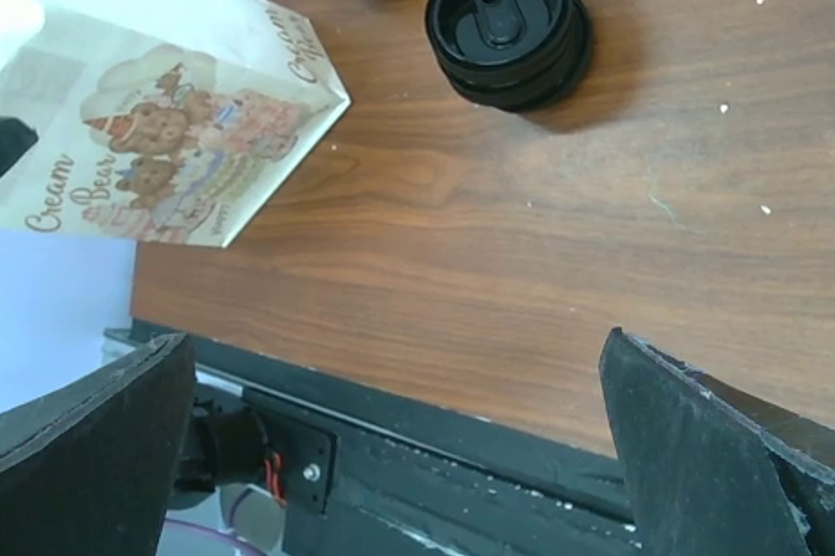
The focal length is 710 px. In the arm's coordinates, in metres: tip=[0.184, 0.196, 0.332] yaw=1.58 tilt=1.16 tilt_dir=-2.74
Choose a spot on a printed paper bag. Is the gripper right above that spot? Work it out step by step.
Printed paper bag: pixel (154, 118)
Where the gripper would land: (782, 356)
Gap right in the picture ~ -0.373 m
Gap up in the picture ~ 0.175 m
Picture right, in the arm's axes = (cos(yaw), sin(yaw)) = (cos(1.58), sin(1.58)) = (-0.009, 1.000)
Picture up, in the arm's axes = (-sin(yaw), cos(yaw)) = (-1.000, -0.009)
Move = gap right * picture right + gap up * picture up = -0.373 * (-0.009, 1.000) + 0.175 * (-1.000, -0.009) = (-0.172, -0.375) m
Goal = tip + move = (0.184, 0.196) + (-0.172, -0.375) = (0.012, -0.179) m
Length of the move = sqrt((-0.172)**2 + (-0.375)**2) = 0.413 m
Lined up (within 0.02 m)? 0.413 >= 0.02, so no
